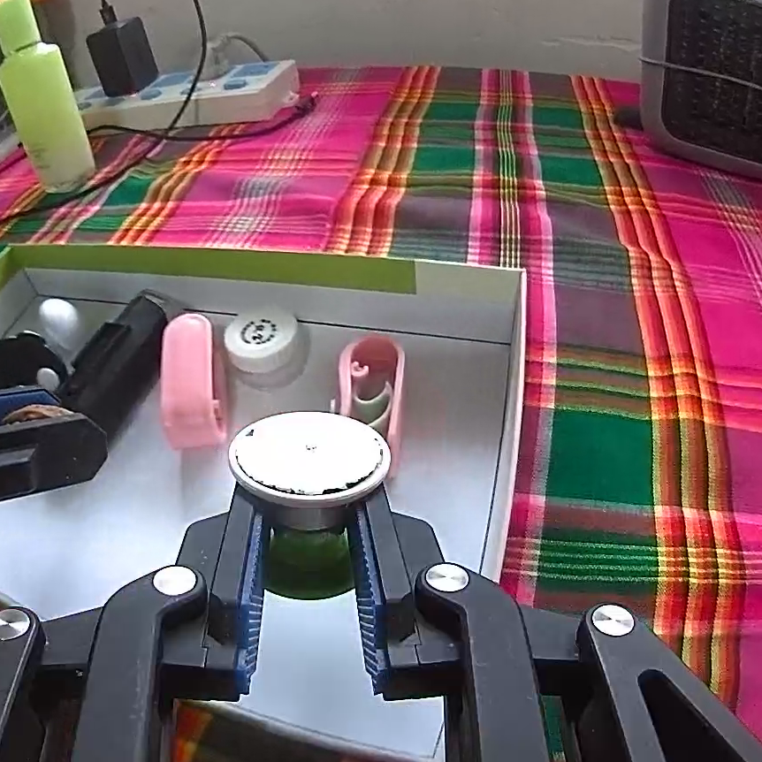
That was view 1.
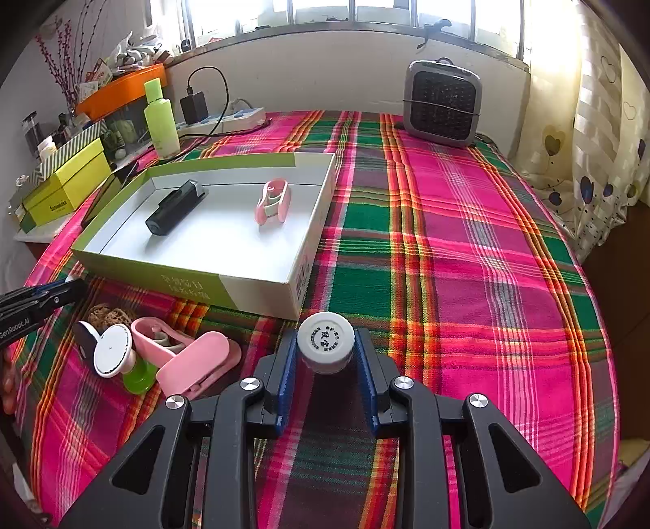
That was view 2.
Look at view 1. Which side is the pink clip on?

left

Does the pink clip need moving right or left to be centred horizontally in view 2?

right

